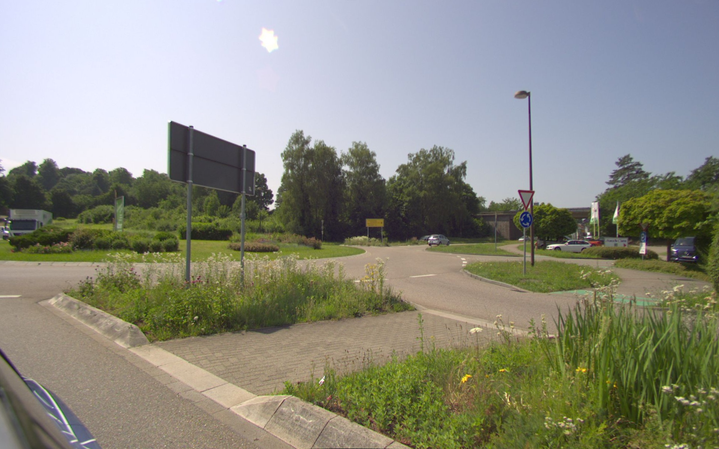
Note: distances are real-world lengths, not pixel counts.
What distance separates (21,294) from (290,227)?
54.2 metres

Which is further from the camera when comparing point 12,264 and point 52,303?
point 12,264

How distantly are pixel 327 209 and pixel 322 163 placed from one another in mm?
7869

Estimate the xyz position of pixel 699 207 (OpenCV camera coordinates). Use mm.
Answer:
(17414, -789, 18806)

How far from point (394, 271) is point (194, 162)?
1057 cm

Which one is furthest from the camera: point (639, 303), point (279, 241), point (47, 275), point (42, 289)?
point (279, 241)

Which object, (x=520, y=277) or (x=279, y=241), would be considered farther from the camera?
(x=279, y=241)

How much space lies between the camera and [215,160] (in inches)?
322

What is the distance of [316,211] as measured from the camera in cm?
6451

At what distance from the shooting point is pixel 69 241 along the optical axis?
21.1 metres

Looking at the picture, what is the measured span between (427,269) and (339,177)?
162 feet

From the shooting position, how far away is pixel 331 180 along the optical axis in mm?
63173

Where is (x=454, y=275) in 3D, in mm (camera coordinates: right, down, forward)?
(4124, 2085, 15380)

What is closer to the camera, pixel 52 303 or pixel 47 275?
pixel 52 303

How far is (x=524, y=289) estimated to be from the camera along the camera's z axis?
11.4m

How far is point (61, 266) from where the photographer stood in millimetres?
15061

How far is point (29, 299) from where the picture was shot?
8146mm

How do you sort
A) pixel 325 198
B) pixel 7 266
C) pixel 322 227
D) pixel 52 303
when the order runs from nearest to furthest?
pixel 52 303 → pixel 7 266 → pixel 322 227 → pixel 325 198

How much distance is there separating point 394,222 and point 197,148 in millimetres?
70034

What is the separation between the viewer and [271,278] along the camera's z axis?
9.63 m

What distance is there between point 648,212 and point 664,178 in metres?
65.0

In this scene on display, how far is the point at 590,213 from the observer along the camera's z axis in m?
74.7

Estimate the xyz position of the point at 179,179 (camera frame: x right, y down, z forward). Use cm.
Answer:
(-342, -83, 731)
